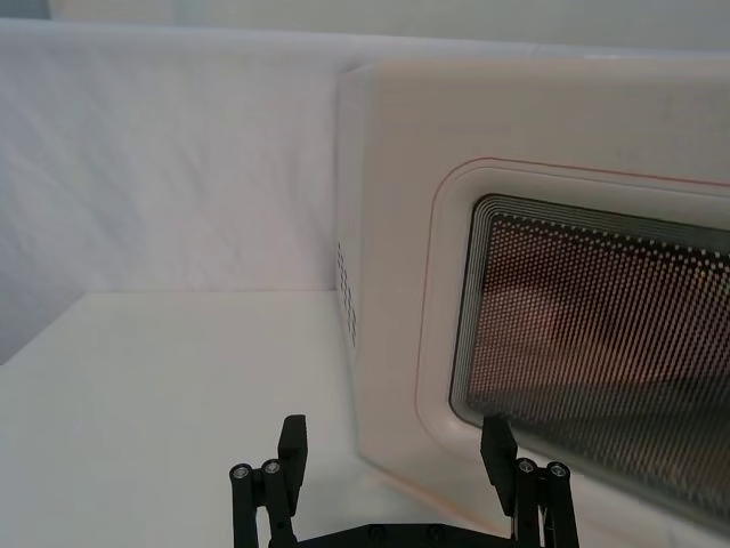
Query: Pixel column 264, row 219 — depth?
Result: Pixel column 264, row 219 is at a depth of 54.3 centimeters.
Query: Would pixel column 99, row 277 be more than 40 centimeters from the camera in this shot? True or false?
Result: true
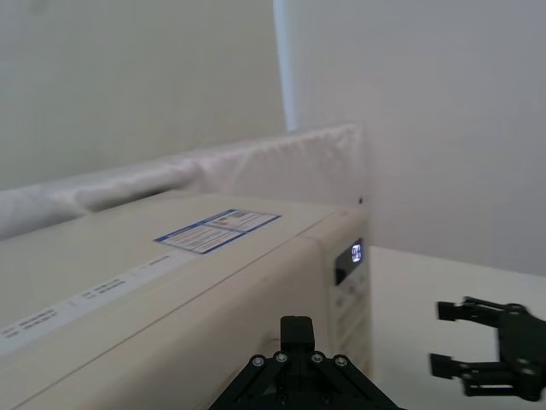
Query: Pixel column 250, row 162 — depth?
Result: Pixel column 250, row 162 is at a depth of 59.9 centimeters.
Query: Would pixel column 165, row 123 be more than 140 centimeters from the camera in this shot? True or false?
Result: false
